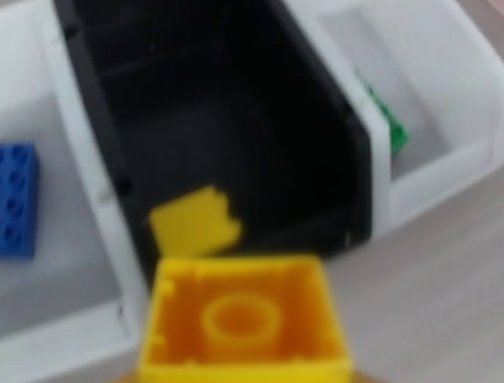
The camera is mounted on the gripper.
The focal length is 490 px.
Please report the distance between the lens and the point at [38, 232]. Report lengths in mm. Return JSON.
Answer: {"estimate_mm": 255}
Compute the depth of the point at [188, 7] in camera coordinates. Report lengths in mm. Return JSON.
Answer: {"estimate_mm": 280}
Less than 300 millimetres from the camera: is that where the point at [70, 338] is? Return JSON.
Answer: {"estimate": true}
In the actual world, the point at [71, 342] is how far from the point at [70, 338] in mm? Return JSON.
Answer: {"estimate_mm": 3}
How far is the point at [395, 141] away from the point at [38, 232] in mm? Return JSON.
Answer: {"estimate_mm": 224}
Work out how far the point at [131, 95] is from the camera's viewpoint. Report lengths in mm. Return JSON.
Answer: {"estimate_mm": 297}
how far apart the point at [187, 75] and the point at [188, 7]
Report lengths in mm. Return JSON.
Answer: {"estimate_mm": 48}
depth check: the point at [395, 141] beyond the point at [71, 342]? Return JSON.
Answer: {"estimate": true}
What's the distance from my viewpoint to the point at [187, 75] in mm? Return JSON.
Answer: {"estimate_mm": 310}
